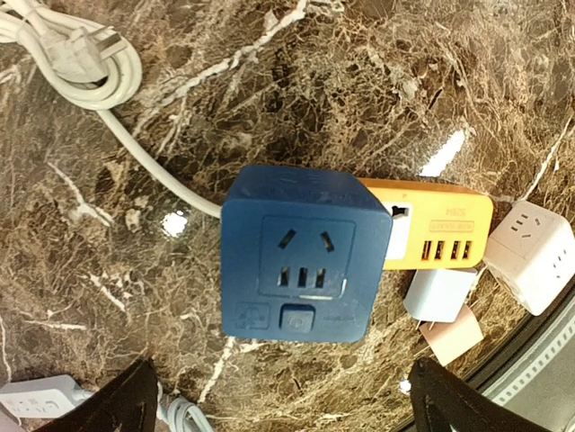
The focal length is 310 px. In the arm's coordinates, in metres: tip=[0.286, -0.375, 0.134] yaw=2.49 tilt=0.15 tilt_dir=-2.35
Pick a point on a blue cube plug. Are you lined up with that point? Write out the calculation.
Blue cube plug: pixel (301, 261)
Going straight down, the gripper lands at: (285, 336)
Offset right in the image: about 0.006 m
Offset up in the image: about 0.033 m
Image right, in the arm's axes = (cos(yaw), sin(yaw)) = (cos(2.49), sin(2.49)) = (-0.795, 0.606)
Image up, in the arm's axes = (-sin(yaw), cos(yaw)) = (-0.606, -0.795)
Move = offset right * image right + offset up * image up = 0.006 * (-0.795, 0.606) + 0.033 * (-0.606, -0.795) = (-0.025, -0.023) m
Target = tip + move = (0.286, -0.375) + (-0.025, -0.023) = (0.261, -0.398) m
Distance to move = sqrt((-0.025)^2 + (-0.023)^2) = 0.034 m
Lined up (within 0.02 m)? 0.034 >= 0.02, so no
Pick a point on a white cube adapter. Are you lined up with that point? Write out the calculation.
White cube adapter: pixel (537, 256)
Going straight down, the gripper lands at: (285, 336)
Offset right in the image: about 0.164 m
Offset up in the image: about 0.008 m
Image right, in the arm's axes = (cos(yaw), sin(yaw)) = (cos(2.49), sin(2.49)) = (-0.795, 0.606)
Image up, in the arm's axes = (-sin(yaw), cos(yaw)) = (-0.606, -0.795)
Move = offset right * image right + offset up * image up = 0.164 * (-0.795, 0.606) + 0.008 * (-0.606, -0.795) = (-0.135, 0.093) m
Target = tip + move = (0.286, -0.375) + (-0.135, 0.093) = (0.151, -0.282) m
Distance to move = sqrt((-0.135)^2 + 0.093^2) = 0.164 m
Lined up (within 0.02 m)? 0.164 >= 0.02, so no
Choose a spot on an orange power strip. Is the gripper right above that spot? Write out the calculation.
Orange power strip: pixel (440, 236)
Going straight down, the gripper lands at: (285, 336)
Offset right in the image: about 0.095 m
Offset up in the image: about 0.019 m
Image right, in the arm's axes = (cos(yaw), sin(yaw)) = (cos(2.49), sin(2.49)) = (-0.795, 0.606)
Image up, in the arm's axes = (-sin(yaw), cos(yaw)) = (-0.606, -0.795)
Move = offset right * image right + offset up * image up = 0.095 * (-0.795, 0.606) + 0.019 * (-0.606, -0.795) = (-0.087, 0.042) m
Target = tip + move = (0.286, -0.375) + (-0.087, 0.042) = (0.199, -0.333) m
Distance to move = sqrt((-0.087)^2 + 0.042^2) = 0.097 m
Lined up (within 0.02 m)? 0.097 >= 0.02, so no
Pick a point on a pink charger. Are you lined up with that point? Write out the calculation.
Pink charger: pixel (452, 333)
Going straight down, the gripper lands at: (285, 336)
Offset right in the image: about 0.127 m
Offset up in the image: about -0.064 m
Image right, in the arm's axes = (cos(yaw), sin(yaw)) = (cos(2.49), sin(2.49)) = (-0.795, 0.606)
Image up, in the arm's axes = (-sin(yaw), cos(yaw)) = (-0.606, -0.795)
Move = offset right * image right + offset up * image up = 0.127 * (-0.795, 0.606) + (-0.064) * (-0.606, -0.795) = (-0.062, 0.128) m
Target = tip + move = (0.286, -0.375) + (-0.062, 0.128) = (0.224, -0.247) m
Distance to move = sqrt((-0.062)^2 + 0.128^2) = 0.142 m
Lined up (within 0.02 m)? 0.142 >= 0.02, so no
